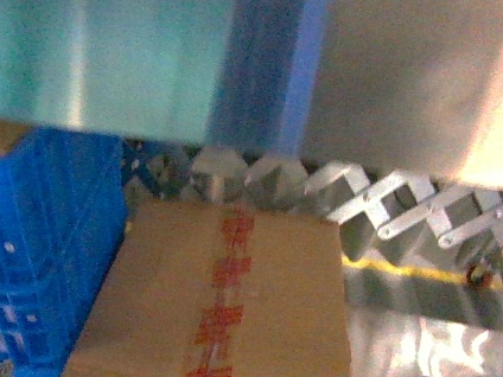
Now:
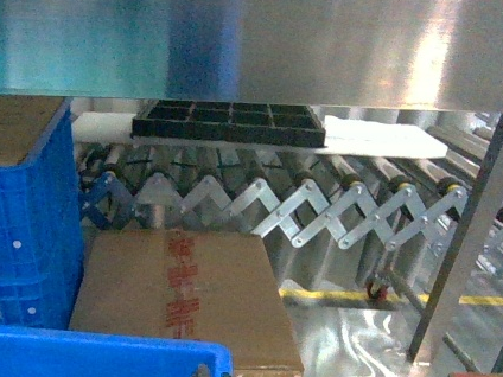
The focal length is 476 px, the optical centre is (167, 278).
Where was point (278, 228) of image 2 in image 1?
[363, 214]
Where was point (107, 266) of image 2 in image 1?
[144, 247]
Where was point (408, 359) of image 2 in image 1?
out of view
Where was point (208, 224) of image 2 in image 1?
[276, 199]
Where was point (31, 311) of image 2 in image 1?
[30, 318]
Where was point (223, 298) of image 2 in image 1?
[274, 309]
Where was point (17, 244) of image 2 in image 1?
[9, 247]
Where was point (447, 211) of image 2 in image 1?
out of view
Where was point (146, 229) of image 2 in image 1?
[201, 201]
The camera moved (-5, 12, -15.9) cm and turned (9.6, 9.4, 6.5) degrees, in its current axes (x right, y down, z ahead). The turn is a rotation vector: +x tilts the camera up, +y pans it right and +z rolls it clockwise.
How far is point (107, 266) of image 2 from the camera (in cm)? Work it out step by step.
In image 1: (144, 247)
Lens distortion: small
With the camera's turn undone = (144, 247) rotated by (-9.6, -9.4, -6.5) degrees = (65, 335)
Parallax in y = 335 - 266 = 69 px
Pixels from centre = 335 - 278 = 57 px
Depth = (focal length * move down - pixels from centre * move ahead) / parallax = (476 * 12 - 57 * (-15.9)) / 69 = (5712 - (-906.3)) / 69 = 6618.3 / 69 = 95.9 cm
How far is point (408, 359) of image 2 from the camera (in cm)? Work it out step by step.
In image 1: out of view, so can't triangulate
Depth: about 100.3 cm
